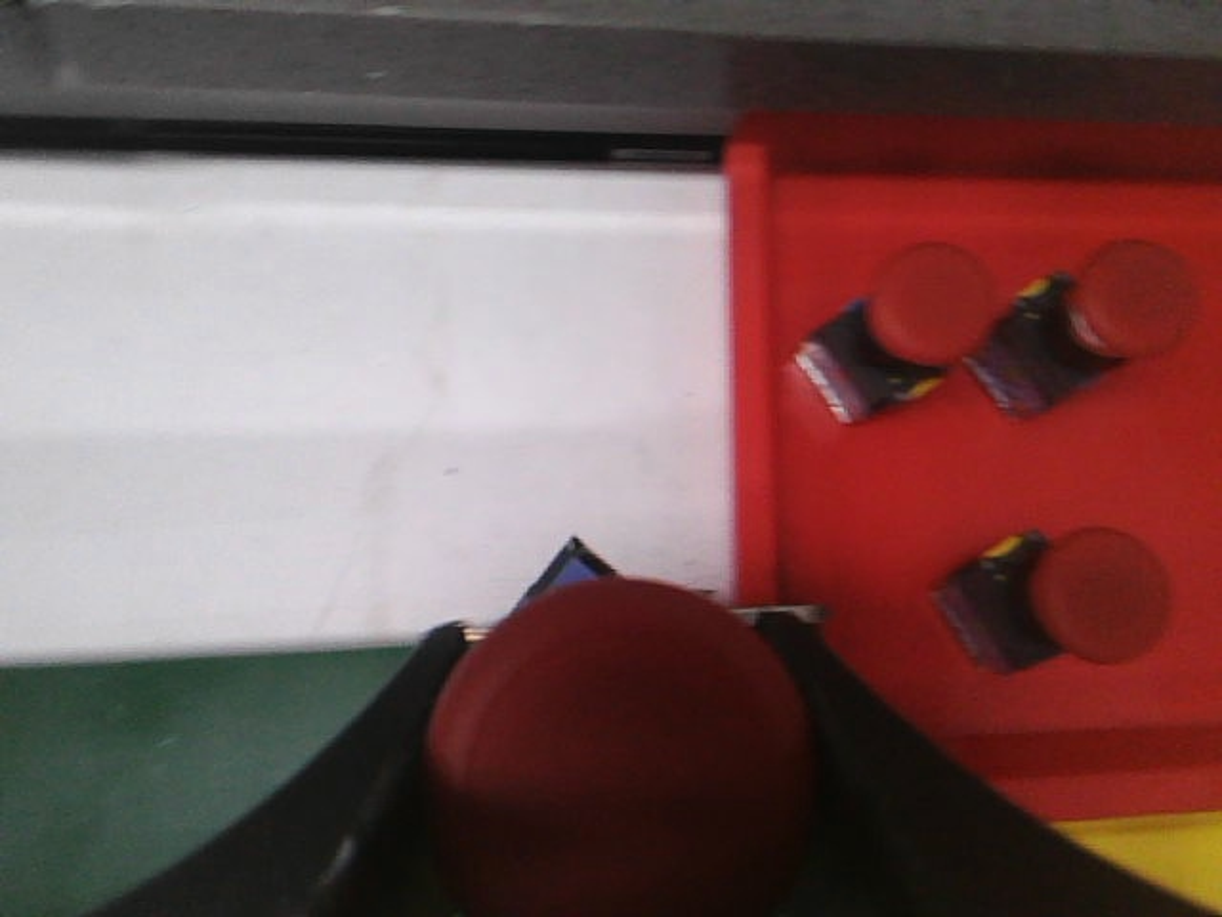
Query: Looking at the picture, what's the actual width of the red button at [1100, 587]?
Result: 37 millimeters
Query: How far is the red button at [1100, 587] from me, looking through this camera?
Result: 262 millimeters
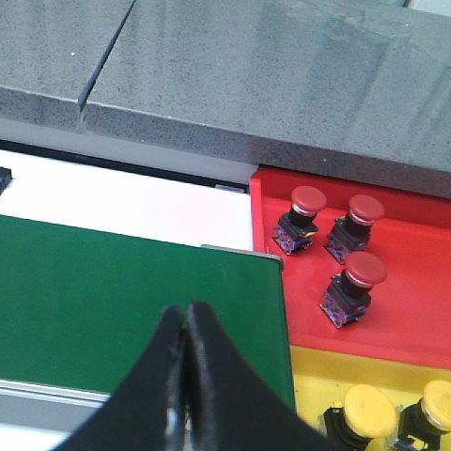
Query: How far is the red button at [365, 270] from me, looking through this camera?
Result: 426 millimeters
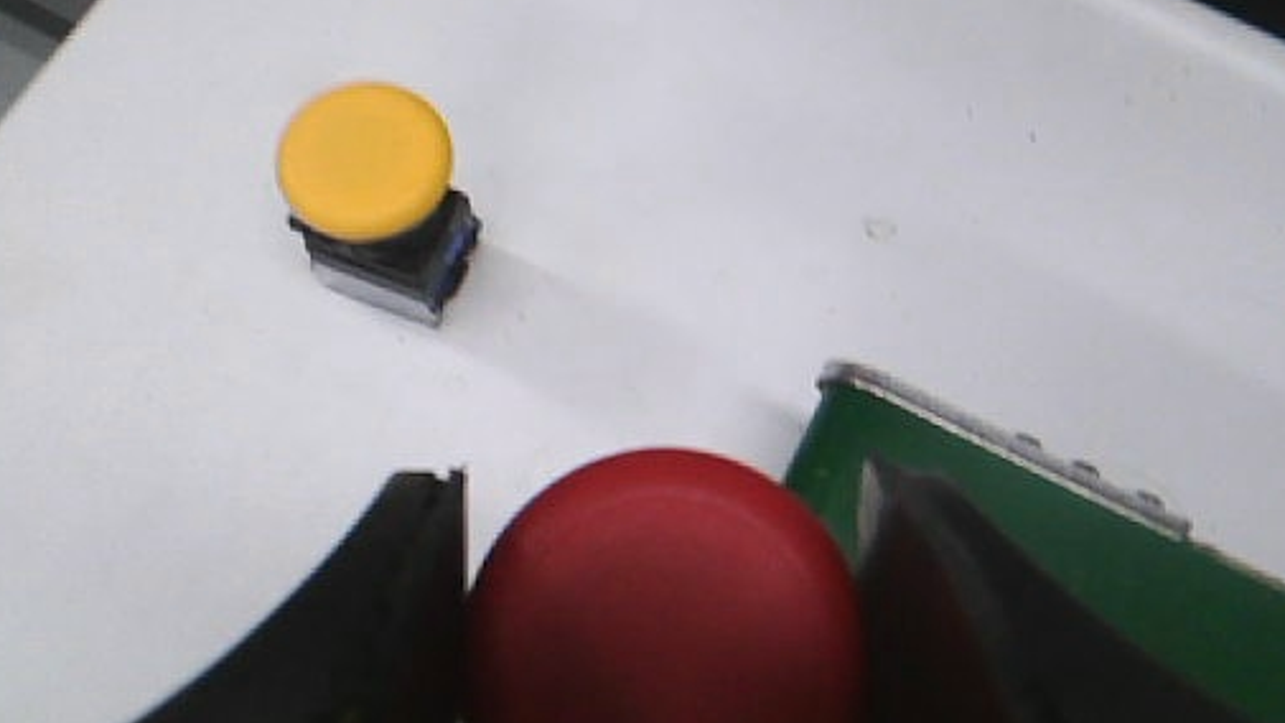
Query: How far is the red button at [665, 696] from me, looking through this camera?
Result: 107 millimeters
